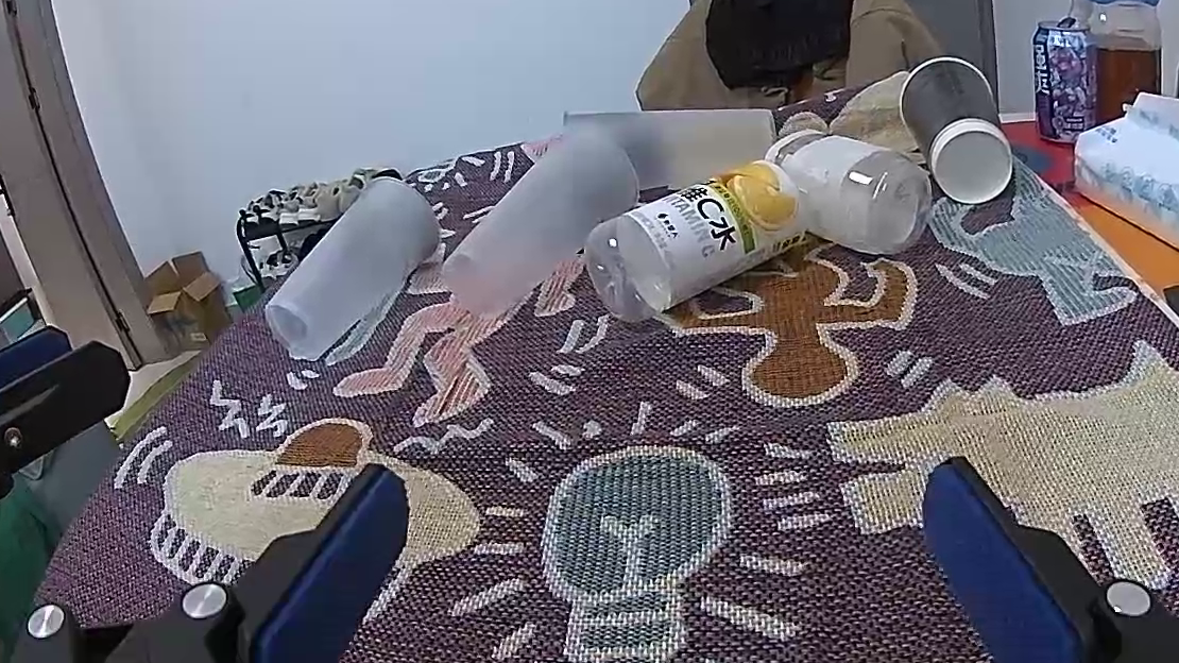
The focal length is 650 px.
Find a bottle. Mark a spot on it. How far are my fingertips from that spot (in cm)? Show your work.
Where the fingertips would meet: at (667, 456), depth ≈ 12.9 cm
Bottle: at (866, 198), depth ≈ 38.6 cm
Forward = object depth - fingertip depth = 38.6 - 12.9 = 25.7 cm
Right of the fingertips ≈ 12.4 cm
Down from the fingertips ≈ -8.5 cm
Straight-line distance = √(forward² + right² + down²) = √(25.7² + 12.4² + (-8.5)²) = 29.8 cm
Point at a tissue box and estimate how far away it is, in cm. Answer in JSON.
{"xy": [1167, 169], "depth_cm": 33.6}
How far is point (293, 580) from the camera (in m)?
0.072
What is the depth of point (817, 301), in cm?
37.3
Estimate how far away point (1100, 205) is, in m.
0.413
